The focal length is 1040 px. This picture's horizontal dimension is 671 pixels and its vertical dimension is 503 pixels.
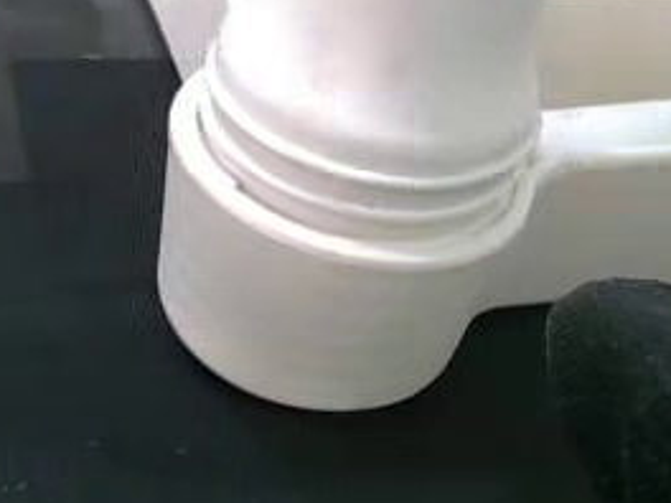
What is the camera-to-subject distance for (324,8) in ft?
0.48

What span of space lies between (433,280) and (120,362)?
0.06 meters

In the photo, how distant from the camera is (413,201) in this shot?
156mm

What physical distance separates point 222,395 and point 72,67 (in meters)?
0.11

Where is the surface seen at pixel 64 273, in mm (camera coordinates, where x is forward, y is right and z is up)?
(199, -54, -5)

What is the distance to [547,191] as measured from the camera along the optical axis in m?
0.19

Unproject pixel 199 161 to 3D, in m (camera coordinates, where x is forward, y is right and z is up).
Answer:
(0.167, -0.022, 0.015)

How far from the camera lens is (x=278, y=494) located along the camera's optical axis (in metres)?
0.17

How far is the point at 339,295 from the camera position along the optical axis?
0.17 m

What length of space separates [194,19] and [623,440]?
0.18 meters

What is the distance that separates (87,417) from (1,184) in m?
0.07

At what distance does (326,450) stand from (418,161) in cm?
5.8

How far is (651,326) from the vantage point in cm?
9.3

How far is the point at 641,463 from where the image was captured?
8.9 centimetres

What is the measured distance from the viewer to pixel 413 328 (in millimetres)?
175

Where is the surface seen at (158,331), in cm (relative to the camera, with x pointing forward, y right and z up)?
(19.3, -3.4, -1.5)

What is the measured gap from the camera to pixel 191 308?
18.3 centimetres
